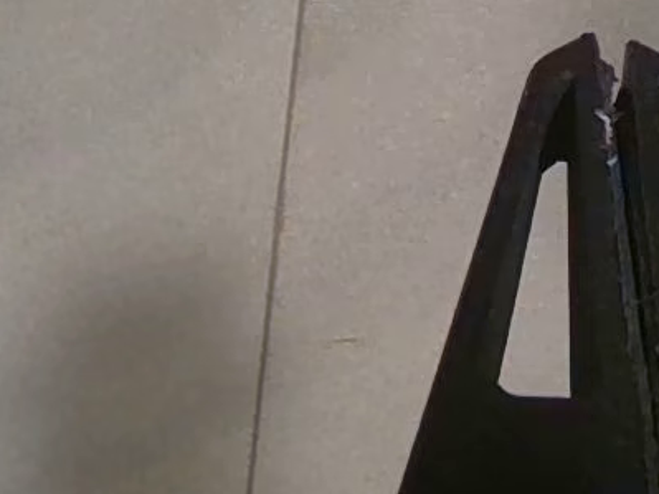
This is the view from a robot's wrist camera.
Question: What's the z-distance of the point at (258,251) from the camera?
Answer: approx. 27.8 in

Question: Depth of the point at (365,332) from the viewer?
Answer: approx. 27.0 in

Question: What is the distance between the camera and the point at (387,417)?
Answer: approx. 26.7 in

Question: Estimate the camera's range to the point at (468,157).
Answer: approx. 27.0 in

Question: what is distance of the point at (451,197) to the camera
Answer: approx. 27.0 in

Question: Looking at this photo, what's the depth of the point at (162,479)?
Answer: approx. 27.5 in

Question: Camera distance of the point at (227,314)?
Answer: approx. 27.7 in

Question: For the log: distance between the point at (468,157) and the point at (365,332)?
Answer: approx. 5.0 in

